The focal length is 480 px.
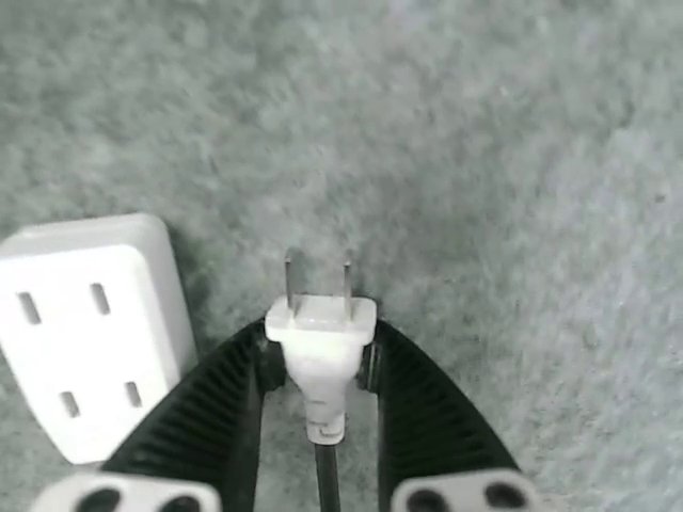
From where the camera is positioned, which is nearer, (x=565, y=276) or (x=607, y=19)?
(x=607, y=19)

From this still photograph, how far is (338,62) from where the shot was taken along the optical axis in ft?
0.33

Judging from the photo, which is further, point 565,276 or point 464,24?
point 565,276

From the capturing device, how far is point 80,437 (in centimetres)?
10.5

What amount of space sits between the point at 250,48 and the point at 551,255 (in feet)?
0.29

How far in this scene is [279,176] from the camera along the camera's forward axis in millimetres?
109

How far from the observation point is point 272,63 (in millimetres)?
99

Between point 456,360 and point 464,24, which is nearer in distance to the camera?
point 464,24

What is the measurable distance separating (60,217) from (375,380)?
0.08m

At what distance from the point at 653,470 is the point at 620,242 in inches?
3.78

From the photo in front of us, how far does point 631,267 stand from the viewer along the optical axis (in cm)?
13.3

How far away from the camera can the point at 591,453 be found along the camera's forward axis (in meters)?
0.16

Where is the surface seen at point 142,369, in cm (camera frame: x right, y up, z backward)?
(-4.1, -2.5, -10.4)

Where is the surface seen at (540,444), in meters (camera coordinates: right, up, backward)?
(0.064, -0.061, -0.153)

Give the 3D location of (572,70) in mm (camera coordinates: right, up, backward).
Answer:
(53, 40, -108)

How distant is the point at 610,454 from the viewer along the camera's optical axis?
161 mm

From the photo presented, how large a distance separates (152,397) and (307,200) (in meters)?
0.06

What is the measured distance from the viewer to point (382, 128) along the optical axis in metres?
0.11

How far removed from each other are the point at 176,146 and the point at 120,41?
0.87 inches

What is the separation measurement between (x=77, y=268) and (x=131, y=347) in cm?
2.0

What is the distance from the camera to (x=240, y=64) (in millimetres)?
99
